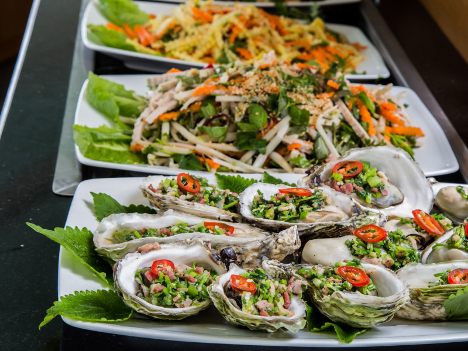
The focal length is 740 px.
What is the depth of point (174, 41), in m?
0.860
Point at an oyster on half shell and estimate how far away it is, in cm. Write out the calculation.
Location: (389, 175)
Opposite edges: (313, 169), (432, 192)
Apparent span = sqrt((432 - 313)**2 + (192 - 169)**2) = 121 px
Actual span ~ 9.5 cm
Distance from the camera = focal length * actual span / apparent span = 740 * 9.5 / 121 = 58.1 cm
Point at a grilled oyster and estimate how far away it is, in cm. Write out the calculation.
Location: (350, 300)
Opposite edges: (262, 266), (404, 303)
Apparent span = sqrt((404 - 262)**2 + (303 - 266)**2) = 147 px
Actual span ~ 8.9 cm
Distance from the camera = focal length * actual span / apparent span = 740 * 8.9 / 147 = 44.8 cm
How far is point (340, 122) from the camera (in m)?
0.700
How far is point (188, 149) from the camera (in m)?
0.671
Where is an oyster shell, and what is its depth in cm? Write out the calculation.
Location: (239, 241)
Opposite edges: (95, 231), (299, 245)
Apparent span = sqrt((299 - 95)**2 + (245 - 231)**2) = 204 px
Actual span ~ 13.7 cm
Distance from the camera = focal length * actual span / apparent span = 740 * 13.7 / 204 = 49.7 cm
